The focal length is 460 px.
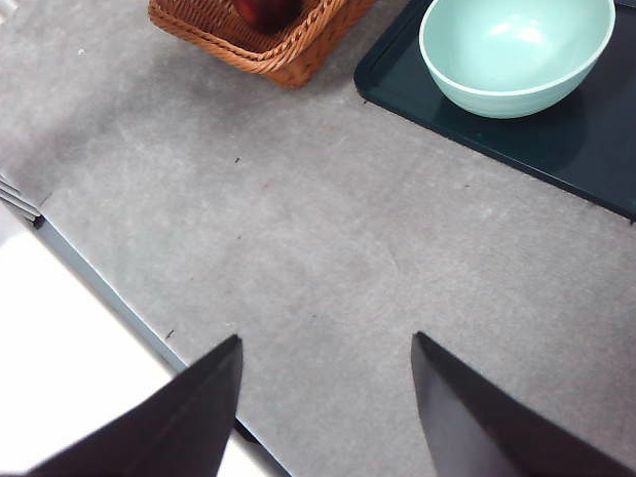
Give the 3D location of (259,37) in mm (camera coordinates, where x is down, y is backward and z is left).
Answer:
(-197, -455, 57)

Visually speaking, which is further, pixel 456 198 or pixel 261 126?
pixel 261 126

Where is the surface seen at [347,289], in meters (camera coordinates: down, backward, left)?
(0.036, -0.327, -0.021)

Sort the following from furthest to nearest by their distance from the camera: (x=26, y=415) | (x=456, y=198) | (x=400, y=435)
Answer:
(x=26, y=415) > (x=456, y=198) > (x=400, y=435)

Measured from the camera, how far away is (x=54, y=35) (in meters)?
0.587

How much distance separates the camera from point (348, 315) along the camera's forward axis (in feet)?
1.046

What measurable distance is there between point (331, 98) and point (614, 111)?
21.4 cm

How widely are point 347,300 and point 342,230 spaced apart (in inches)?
2.15

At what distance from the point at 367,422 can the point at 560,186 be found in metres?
0.199

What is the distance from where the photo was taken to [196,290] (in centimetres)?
36.7

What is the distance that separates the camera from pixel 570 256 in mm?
289

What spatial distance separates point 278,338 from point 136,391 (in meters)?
0.119

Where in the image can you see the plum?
[264,6]

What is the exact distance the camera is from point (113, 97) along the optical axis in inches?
19.67

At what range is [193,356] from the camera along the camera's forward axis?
0.345 metres

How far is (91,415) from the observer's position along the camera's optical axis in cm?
35.3

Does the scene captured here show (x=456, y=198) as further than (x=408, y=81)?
No

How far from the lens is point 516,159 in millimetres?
321
